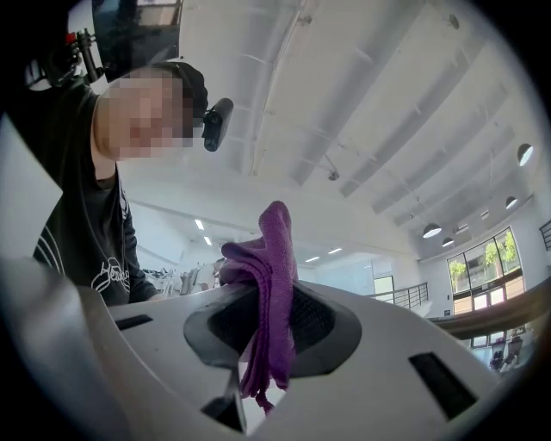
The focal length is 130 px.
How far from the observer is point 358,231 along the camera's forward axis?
354.2cm

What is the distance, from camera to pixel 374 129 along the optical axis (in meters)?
2.003

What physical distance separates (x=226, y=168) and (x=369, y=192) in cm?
413.7

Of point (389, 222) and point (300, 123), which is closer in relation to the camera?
point (300, 123)

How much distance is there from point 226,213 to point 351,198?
3.647 metres

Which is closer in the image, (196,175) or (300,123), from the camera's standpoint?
(300,123)

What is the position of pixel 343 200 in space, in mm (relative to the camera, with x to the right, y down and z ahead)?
(2128, -550, 3765)

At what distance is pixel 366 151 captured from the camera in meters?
2.474

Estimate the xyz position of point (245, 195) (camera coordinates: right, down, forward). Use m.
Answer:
(-0.670, -0.512, 2.855)

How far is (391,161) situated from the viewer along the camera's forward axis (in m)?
2.465

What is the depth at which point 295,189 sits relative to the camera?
3.352 metres

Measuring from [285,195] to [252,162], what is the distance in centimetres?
110.2

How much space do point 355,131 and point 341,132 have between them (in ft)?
1.542

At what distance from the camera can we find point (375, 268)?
4.565 metres

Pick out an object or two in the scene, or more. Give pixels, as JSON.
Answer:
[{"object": "cloth", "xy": [273, 284]}]

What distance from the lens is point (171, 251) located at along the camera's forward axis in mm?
5476

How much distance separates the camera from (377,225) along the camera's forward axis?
12.926ft
